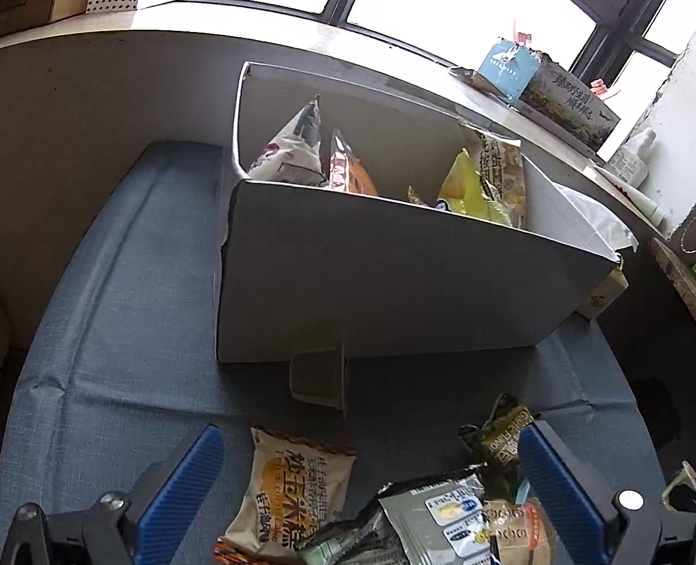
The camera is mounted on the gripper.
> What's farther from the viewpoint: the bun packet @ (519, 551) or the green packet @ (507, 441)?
The green packet is farther.
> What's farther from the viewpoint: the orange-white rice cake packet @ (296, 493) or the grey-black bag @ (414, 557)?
The orange-white rice cake packet is farther.
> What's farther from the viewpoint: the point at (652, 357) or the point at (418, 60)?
The point at (652, 357) is farther.
